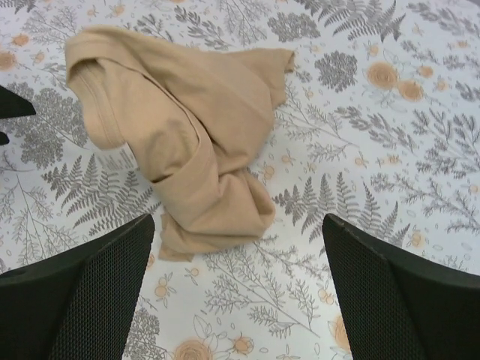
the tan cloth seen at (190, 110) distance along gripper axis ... 161 mm
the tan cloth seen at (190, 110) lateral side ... left
